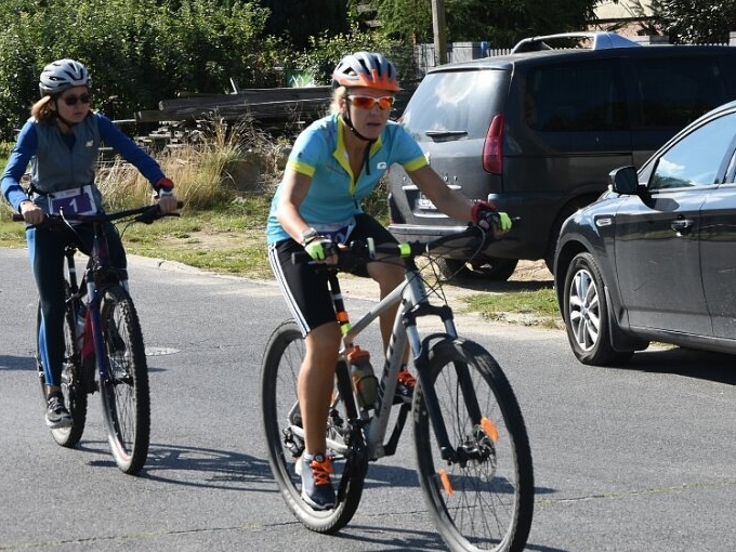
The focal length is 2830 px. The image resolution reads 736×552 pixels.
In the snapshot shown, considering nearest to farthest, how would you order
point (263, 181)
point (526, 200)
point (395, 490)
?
point (395, 490) < point (526, 200) < point (263, 181)

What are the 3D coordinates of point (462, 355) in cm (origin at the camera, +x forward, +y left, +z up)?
(894, -30, -25)

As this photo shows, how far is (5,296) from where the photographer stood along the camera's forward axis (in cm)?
2385

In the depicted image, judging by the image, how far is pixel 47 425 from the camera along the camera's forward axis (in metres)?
14.0

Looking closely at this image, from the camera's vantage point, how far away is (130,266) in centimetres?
2747

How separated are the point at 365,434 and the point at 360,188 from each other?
944 mm

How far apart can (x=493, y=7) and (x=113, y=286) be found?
39.9 meters

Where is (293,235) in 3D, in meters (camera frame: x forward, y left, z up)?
(9.52, 0.25, 0.14)

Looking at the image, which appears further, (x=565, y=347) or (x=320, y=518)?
(x=565, y=347)

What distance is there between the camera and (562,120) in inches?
872

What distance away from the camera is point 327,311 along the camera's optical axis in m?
9.95

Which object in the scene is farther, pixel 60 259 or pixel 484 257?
pixel 484 257

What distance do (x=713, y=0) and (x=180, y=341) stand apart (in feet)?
106

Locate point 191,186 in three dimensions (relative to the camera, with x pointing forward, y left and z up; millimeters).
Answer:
(35352, 2210, 1115)

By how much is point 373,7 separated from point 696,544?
47.1 meters

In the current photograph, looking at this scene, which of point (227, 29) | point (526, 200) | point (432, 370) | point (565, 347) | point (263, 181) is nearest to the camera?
point (432, 370)

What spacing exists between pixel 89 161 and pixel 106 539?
10.5ft

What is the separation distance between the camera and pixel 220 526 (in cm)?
1057

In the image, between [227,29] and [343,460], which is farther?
[227,29]

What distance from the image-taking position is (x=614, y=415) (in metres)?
14.2

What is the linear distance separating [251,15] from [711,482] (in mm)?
37006

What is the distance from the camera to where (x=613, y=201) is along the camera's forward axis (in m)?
16.7

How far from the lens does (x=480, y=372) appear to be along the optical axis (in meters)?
8.82
